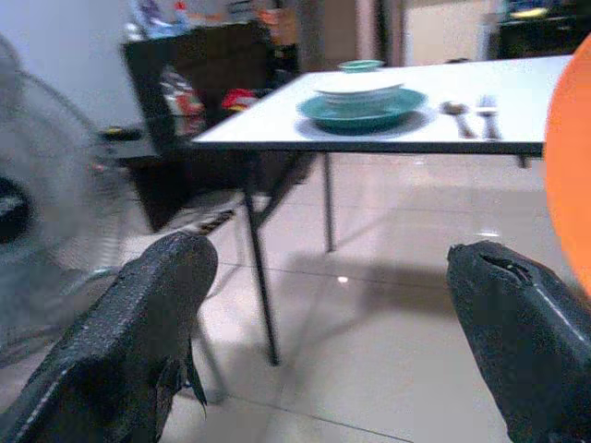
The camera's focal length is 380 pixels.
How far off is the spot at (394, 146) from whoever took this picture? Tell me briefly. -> It's roughly 24.2 inches from the lens.
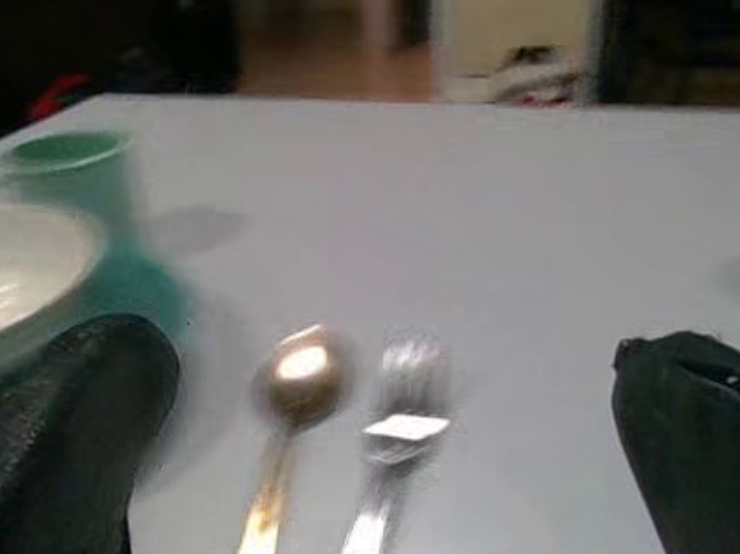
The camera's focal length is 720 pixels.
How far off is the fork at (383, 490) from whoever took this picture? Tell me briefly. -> It's roughly 11.3 inches from the lens.
